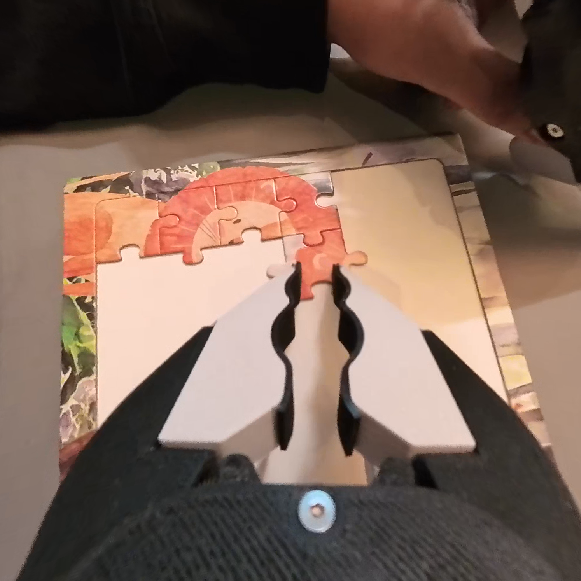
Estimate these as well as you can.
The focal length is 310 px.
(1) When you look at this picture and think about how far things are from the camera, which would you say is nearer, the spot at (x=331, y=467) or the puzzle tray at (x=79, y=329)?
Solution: The spot at (x=331, y=467).
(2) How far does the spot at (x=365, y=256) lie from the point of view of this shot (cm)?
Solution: 15.9cm.
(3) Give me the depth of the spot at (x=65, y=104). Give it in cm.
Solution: 18.0cm.
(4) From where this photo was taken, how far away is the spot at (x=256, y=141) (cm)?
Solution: 18.0cm.
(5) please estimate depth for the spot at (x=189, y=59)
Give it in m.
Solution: 0.162m.
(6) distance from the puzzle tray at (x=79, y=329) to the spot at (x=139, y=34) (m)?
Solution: 0.139m.
